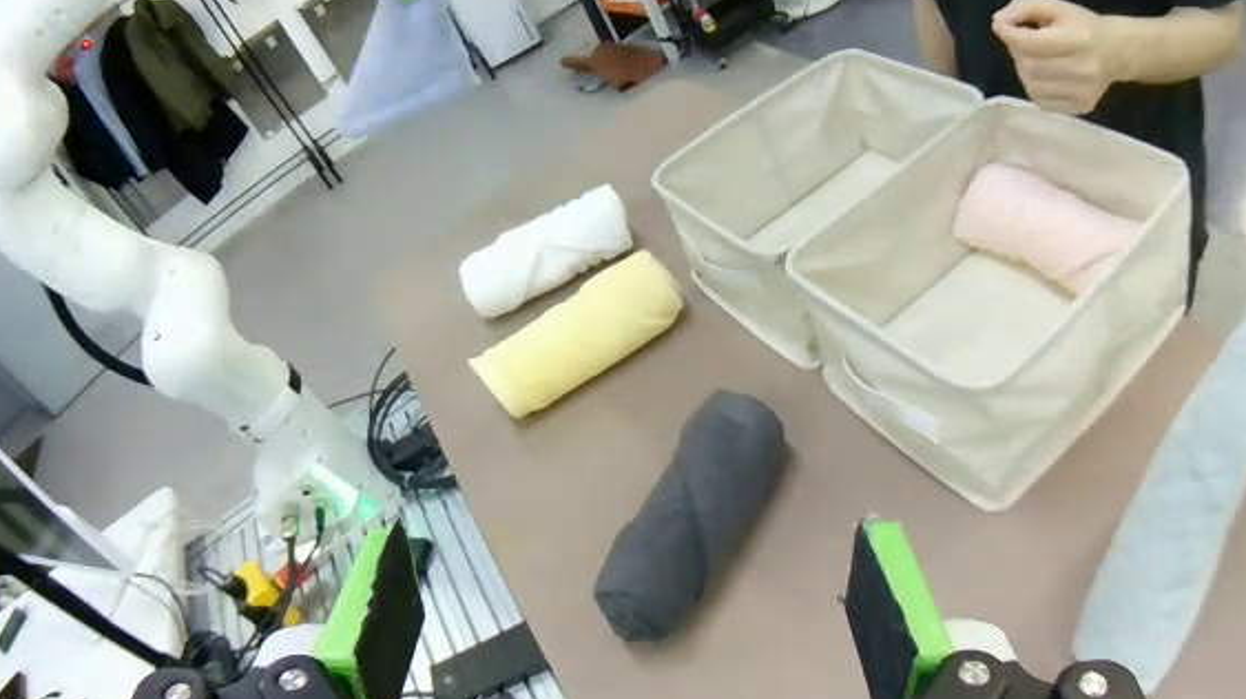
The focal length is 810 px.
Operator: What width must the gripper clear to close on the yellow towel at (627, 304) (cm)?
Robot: 8.2 centimetres, roughly.
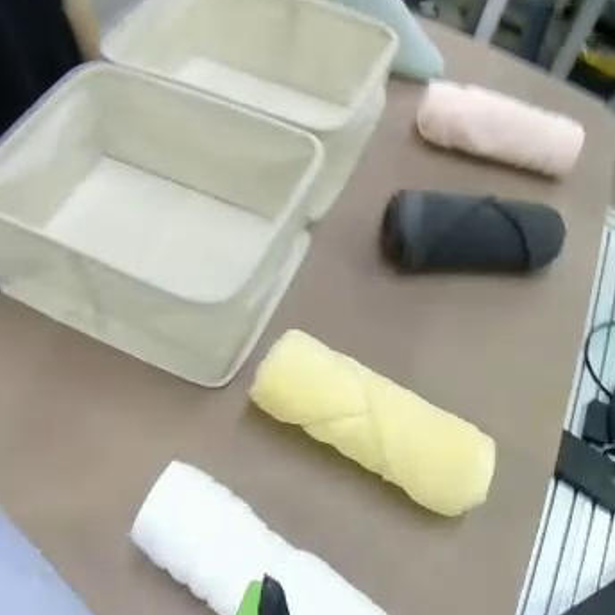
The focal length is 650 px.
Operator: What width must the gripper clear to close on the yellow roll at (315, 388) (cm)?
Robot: 7.4 centimetres, roughly.
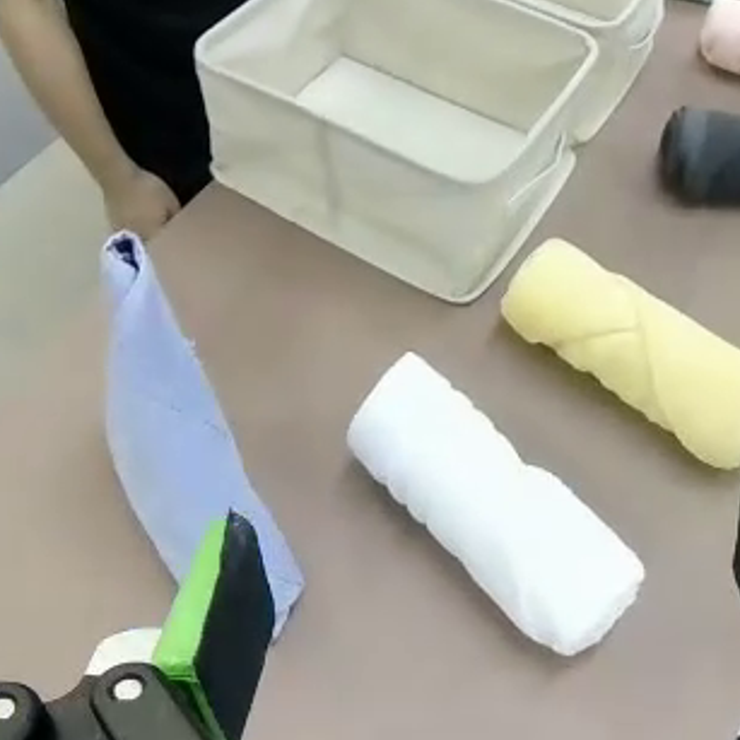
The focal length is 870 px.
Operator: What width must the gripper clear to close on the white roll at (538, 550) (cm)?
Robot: 7.6 centimetres, roughly.
